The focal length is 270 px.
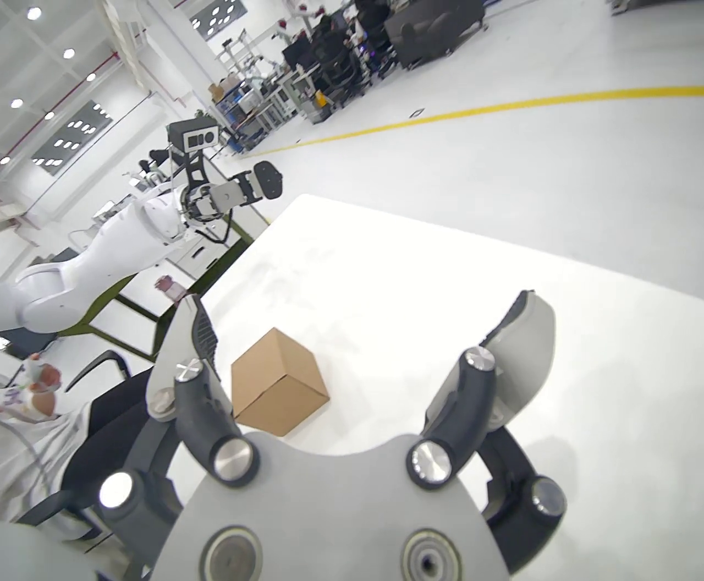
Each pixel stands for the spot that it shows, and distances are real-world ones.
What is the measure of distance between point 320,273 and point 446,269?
23.7 centimetres

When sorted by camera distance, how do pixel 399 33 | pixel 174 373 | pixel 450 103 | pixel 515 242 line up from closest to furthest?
pixel 174 373
pixel 515 242
pixel 450 103
pixel 399 33

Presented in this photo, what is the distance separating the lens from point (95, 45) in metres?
4.649

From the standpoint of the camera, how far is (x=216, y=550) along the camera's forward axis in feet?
0.135

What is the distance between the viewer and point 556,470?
170mm

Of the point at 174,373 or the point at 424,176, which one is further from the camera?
the point at 424,176

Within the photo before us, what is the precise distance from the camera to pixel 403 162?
1.925 meters

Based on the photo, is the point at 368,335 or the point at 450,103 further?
the point at 450,103

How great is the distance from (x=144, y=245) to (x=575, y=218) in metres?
1.327

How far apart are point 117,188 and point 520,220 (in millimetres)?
7019

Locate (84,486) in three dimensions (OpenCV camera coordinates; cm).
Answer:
(-63.0, 52.0, 55.2)

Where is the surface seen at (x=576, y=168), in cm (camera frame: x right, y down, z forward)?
(100.2, -45.3, 106.0)

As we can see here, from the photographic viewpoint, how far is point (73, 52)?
168.93 inches

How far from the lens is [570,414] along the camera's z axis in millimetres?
184

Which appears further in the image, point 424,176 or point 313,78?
point 313,78

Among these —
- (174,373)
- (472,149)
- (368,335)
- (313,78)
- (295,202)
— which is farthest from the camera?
(313,78)

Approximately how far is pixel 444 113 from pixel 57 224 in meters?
7.001

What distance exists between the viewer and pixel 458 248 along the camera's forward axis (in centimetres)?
34.3

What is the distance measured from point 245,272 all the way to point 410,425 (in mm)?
574

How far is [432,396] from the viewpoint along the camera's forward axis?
0.254m

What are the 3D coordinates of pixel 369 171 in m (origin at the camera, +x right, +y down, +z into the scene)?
(0.203, -0.827, 2.130)

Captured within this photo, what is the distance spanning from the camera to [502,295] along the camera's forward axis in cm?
27.2

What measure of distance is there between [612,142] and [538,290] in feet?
4.488
